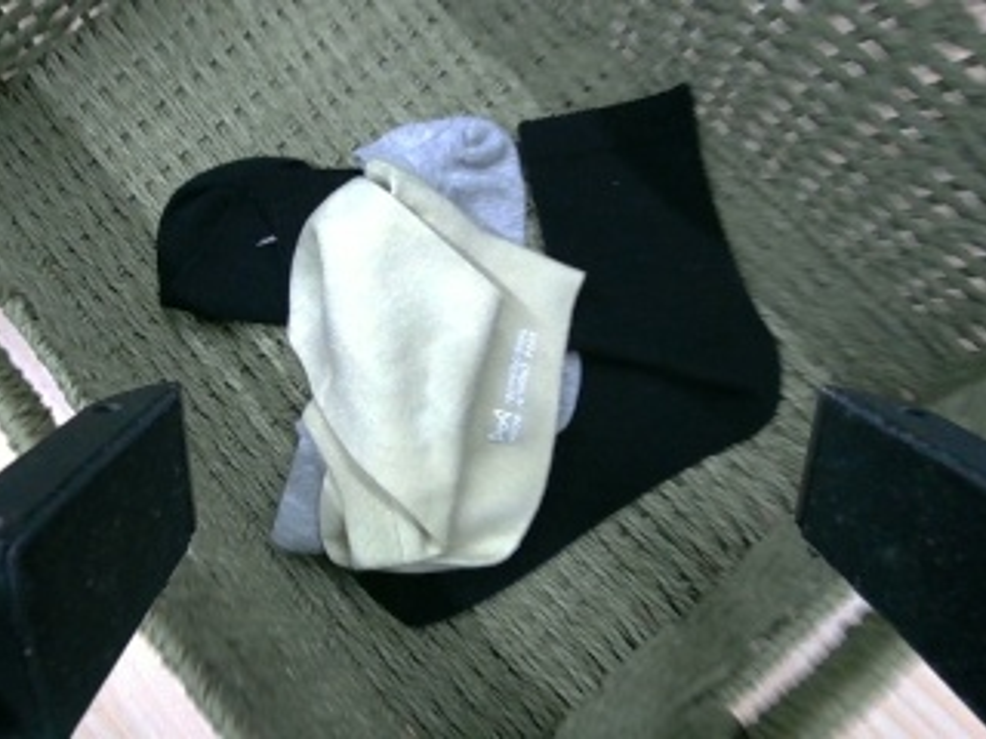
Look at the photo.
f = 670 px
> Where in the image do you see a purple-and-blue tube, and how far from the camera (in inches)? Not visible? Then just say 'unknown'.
unknown
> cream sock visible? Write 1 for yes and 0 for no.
1
